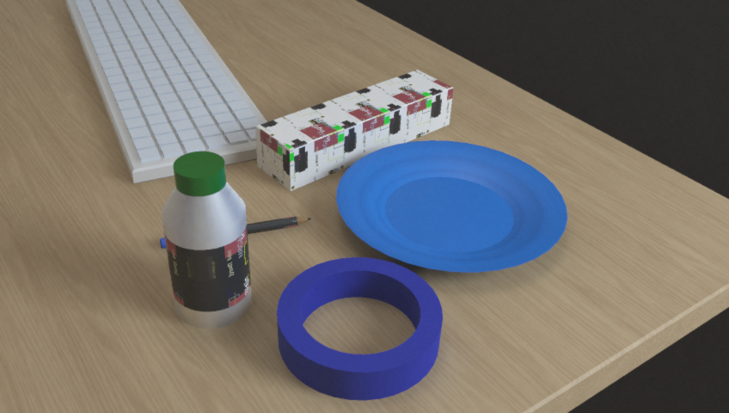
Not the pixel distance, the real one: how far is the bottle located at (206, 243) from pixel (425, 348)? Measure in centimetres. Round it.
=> 14 cm
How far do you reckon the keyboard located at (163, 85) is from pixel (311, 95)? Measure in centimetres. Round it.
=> 15 cm
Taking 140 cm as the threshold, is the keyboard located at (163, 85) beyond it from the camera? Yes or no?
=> no
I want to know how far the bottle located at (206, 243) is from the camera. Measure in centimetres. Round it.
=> 44 cm
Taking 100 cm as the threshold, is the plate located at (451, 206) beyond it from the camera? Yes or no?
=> no
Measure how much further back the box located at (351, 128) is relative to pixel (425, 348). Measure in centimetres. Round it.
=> 19 cm
